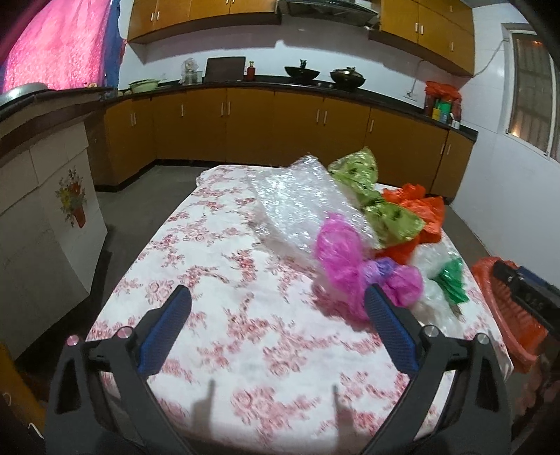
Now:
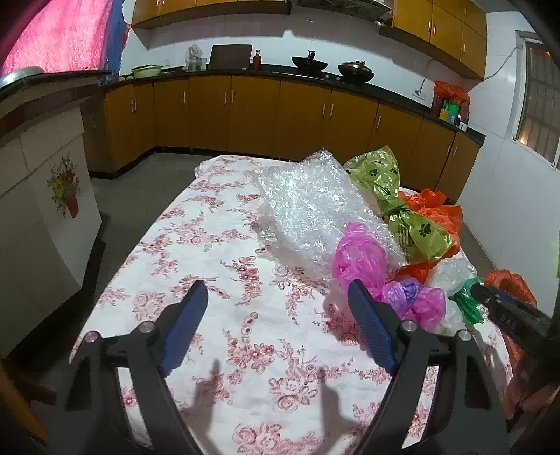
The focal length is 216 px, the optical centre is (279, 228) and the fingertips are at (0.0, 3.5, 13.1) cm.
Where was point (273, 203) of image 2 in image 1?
[265, 202]
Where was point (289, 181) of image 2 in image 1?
[279, 183]
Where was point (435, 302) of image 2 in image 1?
[411, 278]
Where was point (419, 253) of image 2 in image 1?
[391, 236]
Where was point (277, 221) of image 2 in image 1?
[269, 217]
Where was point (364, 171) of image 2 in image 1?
[346, 171]
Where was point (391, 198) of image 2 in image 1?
[367, 192]
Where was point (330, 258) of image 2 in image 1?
[315, 245]
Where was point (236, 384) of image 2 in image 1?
[235, 352]
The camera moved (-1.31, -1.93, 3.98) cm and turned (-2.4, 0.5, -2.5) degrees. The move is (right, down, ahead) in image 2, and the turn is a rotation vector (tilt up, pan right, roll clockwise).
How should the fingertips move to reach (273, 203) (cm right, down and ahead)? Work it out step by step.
In image 1: (265, 202)
Lens distortion: small
Without the rotation = (265, 202) rotated by (2.4, -0.5, 2.5) degrees = (264, 192)
Shift in y = 192 - 203 = -11 px
Pixels from centre = 192 - 228 = -36 px
Depth = (focal length * move down - pixels from centre * move ahead) / shift = (216 * (-1.93) - (-36) * 3.98) / (-11) = (-416.88 - (-143.28)) / (-11) = -273.6 / (-11) = 24.9 cm
Right of the camera = (x - centre x) * depth / focal length = (273 - 279) * 24.9 / 216 = -0.7 cm
Down from the camera = (y - centre y) * depth / focal length = (203 - 228) * 24.9 / 216 = -2.9 cm
From the fingertips = (right, down, depth) - fingertips = (-0.7, -2.9, 24.9) - (0.0, 3.5, 13.1) = (-0.7, -6.4, 11.8) cm
Would the fingertips close on that exact spot? no
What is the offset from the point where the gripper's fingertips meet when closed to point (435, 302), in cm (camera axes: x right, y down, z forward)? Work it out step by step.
In image 1: (411, 278)
Lens distortion: too large to triangulate
Depth by eye ≈ 15.5 cm
Right of the camera ≈ 14.8 cm
Down from the camera ≈ 6.9 cm
From the fingertips = (right, down, depth) - fingertips = (14.8, 6.9, 15.5) - (0.0, 3.5, 13.1) = (14.8, 3.4, 2.4) cm
Would the fingertips close on that exact spot? no
